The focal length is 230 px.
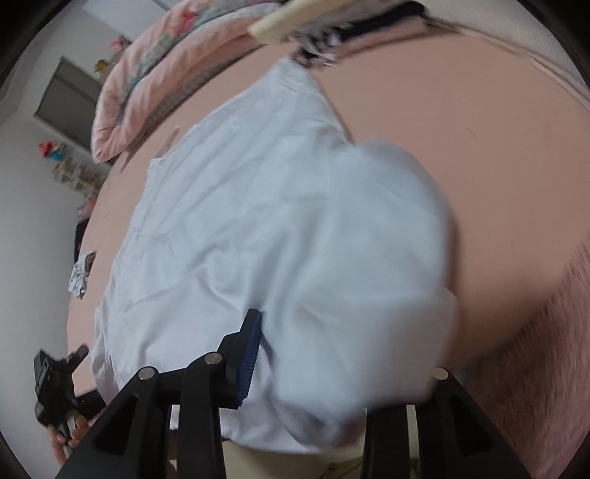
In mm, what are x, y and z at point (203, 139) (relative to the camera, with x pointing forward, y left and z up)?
(286, 135, 171)

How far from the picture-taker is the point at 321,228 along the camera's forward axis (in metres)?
0.133

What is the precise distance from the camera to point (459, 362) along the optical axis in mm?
78

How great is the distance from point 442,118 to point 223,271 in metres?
0.198

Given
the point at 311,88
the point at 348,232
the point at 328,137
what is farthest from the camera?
the point at 311,88

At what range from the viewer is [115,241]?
38.6 centimetres

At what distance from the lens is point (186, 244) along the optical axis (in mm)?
202

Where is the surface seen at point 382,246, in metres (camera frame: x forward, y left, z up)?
(0.110, -0.044, 0.005)

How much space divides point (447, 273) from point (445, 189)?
0.050 m

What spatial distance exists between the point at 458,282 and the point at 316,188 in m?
0.106

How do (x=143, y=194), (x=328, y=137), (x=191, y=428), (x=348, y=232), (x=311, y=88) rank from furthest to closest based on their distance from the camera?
(x=143, y=194)
(x=311, y=88)
(x=328, y=137)
(x=348, y=232)
(x=191, y=428)

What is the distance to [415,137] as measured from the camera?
12.6cm

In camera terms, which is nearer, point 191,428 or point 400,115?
point 191,428

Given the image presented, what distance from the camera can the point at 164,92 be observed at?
0.508m

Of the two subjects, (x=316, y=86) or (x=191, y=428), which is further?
(x=316, y=86)

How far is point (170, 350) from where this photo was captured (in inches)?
6.41

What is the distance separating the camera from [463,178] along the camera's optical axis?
0.333ft

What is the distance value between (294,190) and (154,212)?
24.4cm

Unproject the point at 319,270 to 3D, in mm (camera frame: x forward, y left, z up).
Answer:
(120, -13, -8)

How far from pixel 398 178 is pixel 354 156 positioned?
3.7 cm

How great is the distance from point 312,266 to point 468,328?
8.9 centimetres

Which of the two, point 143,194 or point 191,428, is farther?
point 143,194

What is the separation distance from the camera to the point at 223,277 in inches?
6.20
